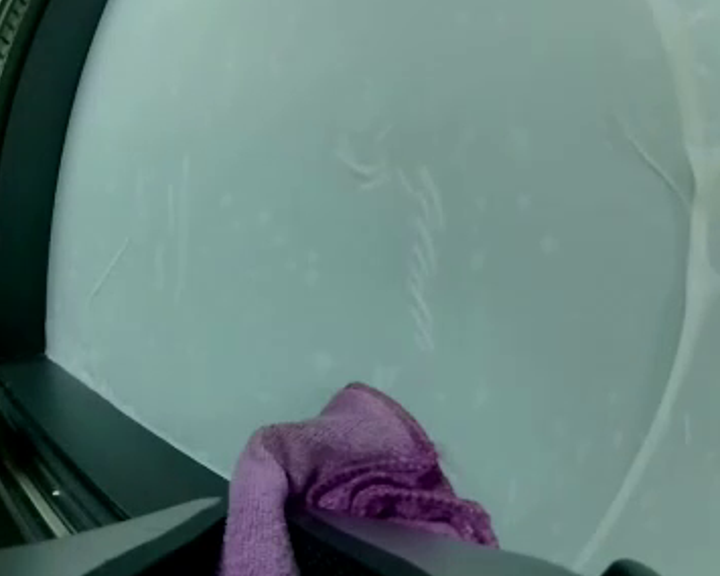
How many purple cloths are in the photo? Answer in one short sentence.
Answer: There is one purple cloth.
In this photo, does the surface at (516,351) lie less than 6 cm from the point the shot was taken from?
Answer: No
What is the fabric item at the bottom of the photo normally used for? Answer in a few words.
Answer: Wiping and cleaning surfaces.
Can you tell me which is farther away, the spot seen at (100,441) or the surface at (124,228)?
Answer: The surface at (124,228)
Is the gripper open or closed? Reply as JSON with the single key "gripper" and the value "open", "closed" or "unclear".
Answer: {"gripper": "closed"}
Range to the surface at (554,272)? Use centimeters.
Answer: Approximately 10.2 cm
